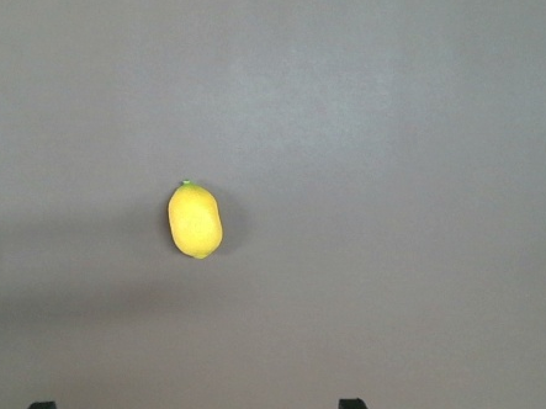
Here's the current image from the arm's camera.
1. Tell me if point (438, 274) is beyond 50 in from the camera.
No.
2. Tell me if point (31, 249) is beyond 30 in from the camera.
No.
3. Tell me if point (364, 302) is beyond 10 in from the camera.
Yes.
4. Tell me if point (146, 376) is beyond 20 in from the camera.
Yes.
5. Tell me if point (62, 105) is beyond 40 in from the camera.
No.
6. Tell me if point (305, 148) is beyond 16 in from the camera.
Yes.
